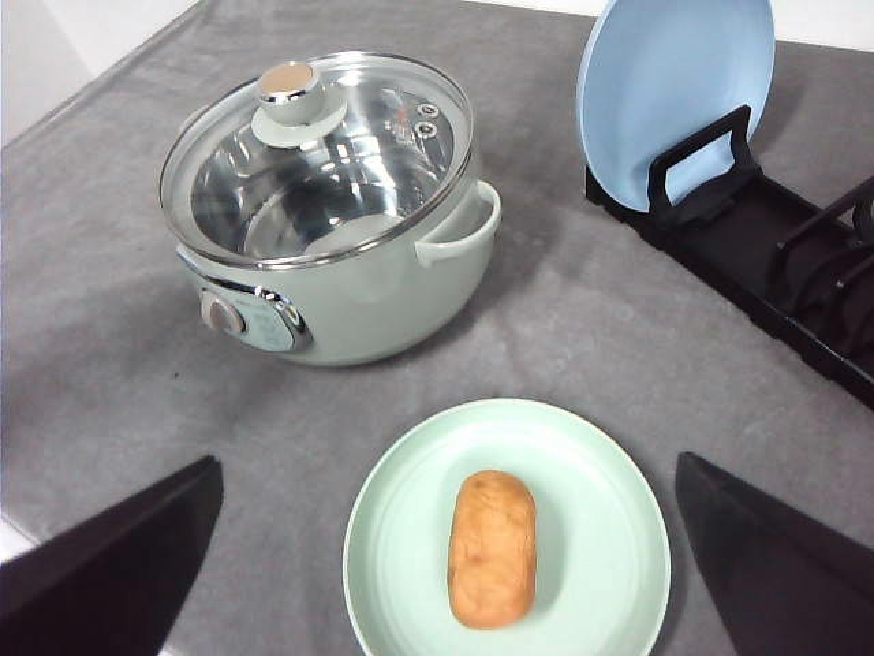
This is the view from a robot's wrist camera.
Q: distance between the pale mint-green plate at [602, 536] and the orange-brown potato at [493, 556] in cm?
It's about 8.4 cm.
Does the orange-brown potato at [493, 556] have a width larger than 9 cm? Return a boolean.
False
Let me know the length of the orange-brown potato at [493, 556]. In cm, please.
About 8.9 cm.
